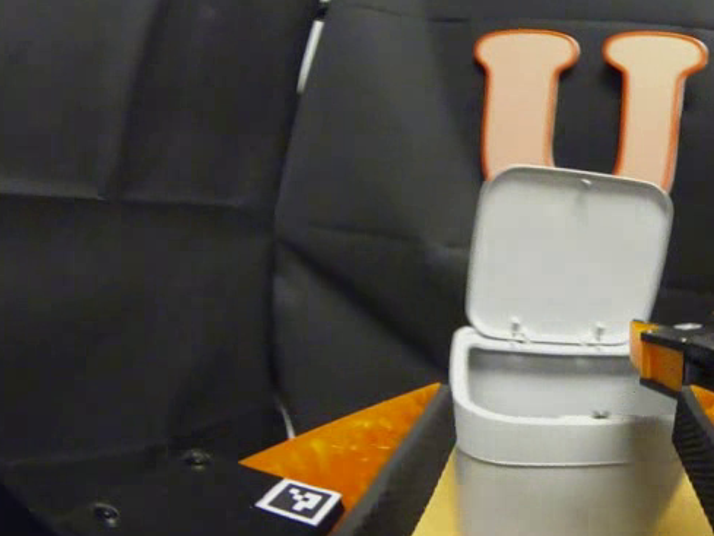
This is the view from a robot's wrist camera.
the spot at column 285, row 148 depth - 0.819m
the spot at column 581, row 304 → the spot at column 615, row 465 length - 0.229m
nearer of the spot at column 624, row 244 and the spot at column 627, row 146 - The spot at column 624, row 244
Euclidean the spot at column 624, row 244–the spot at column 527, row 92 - 0.324m
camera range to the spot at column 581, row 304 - 0.485m
